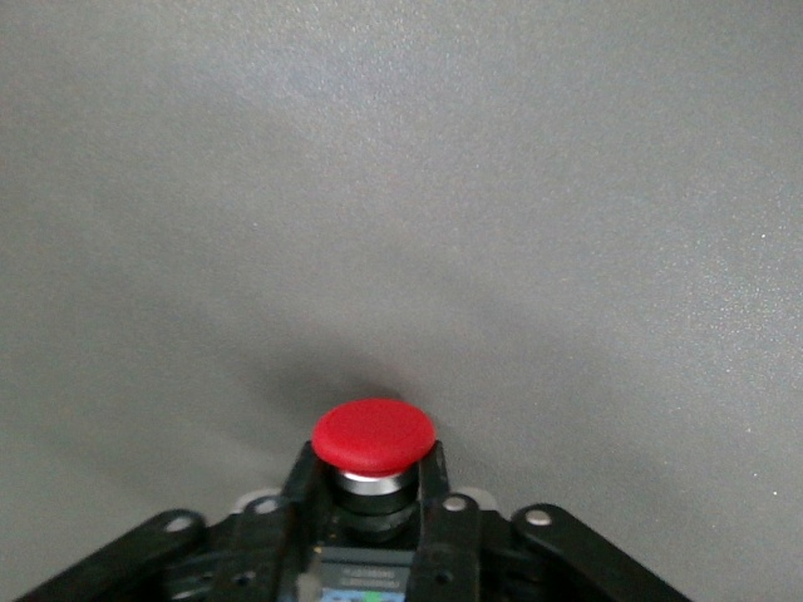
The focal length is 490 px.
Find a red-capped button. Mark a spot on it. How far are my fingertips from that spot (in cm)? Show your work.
Where the fingertips would meet: pixel (374, 490), depth ~ 16.4 cm
Red-capped button: pixel (369, 438), depth ~ 14.8 cm
Forward = object depth - fingertip depth = 14.8 - 16.4 = -1.6 cm
Right of the fingertips ~ -0.1 cm
Down from the fingertips ~ -2.2 cm
Total distance = sqrt(forward**2 + right**2 + down**2) = sqrt((-1.6)**2 + (-0.1)**2 + (-2.2)**2) = 2.7 cm
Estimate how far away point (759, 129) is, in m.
0.149
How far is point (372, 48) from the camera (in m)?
0.151
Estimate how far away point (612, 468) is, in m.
0.174
